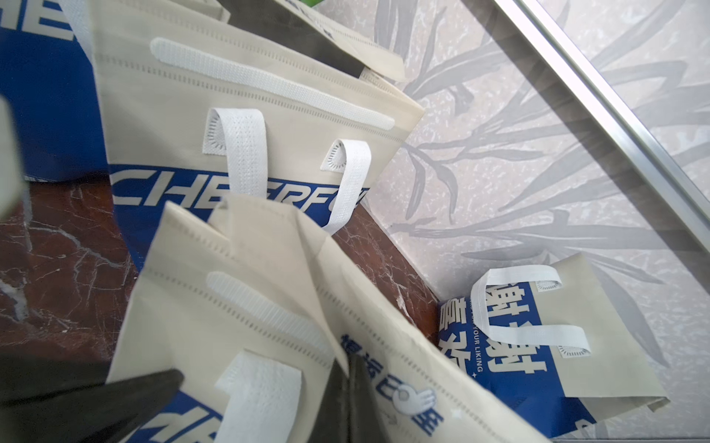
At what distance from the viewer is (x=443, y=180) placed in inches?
19.81

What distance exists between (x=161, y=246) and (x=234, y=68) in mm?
94

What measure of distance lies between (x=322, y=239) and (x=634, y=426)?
2.620ft

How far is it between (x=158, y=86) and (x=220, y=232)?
0.09m

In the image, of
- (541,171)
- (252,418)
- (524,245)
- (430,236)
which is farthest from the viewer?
(430,236)

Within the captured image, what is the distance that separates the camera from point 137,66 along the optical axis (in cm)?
11.3

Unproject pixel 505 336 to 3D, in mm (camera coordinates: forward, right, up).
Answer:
(348, 221, -147)

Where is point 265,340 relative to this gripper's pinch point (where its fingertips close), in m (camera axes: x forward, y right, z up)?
(0.004, -0.033, 0.007)

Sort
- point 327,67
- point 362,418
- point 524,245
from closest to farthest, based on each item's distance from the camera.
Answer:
point 362,418
point 327,67
point 524,245

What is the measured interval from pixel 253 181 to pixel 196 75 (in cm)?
5.7

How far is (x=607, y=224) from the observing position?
0.40 metres

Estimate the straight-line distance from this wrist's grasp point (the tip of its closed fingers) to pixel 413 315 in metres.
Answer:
0.43

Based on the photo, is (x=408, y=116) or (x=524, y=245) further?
(x=524, y=245)

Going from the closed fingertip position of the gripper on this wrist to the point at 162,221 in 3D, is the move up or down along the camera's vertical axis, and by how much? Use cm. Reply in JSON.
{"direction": "up", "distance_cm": 5.1}

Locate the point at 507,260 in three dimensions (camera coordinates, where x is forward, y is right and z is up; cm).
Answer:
(49.9, 32.2, -7.0)

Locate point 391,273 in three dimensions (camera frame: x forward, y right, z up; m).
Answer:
(0.508, 0.090, -0.096)

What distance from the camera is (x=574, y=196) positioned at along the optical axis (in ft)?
1.35

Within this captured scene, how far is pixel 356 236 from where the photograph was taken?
502mm

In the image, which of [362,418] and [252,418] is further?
[252,418]

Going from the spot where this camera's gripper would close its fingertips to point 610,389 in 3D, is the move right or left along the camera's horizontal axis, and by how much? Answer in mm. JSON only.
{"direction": "right", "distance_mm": 280}

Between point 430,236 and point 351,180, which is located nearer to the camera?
point 351,180

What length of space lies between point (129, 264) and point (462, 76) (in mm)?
533

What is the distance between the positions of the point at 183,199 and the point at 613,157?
1.810 feet

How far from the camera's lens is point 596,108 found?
1.091ft

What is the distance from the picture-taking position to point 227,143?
13.6 cm

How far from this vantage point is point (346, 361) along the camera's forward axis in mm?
86

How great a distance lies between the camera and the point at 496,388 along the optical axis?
333 millimetres
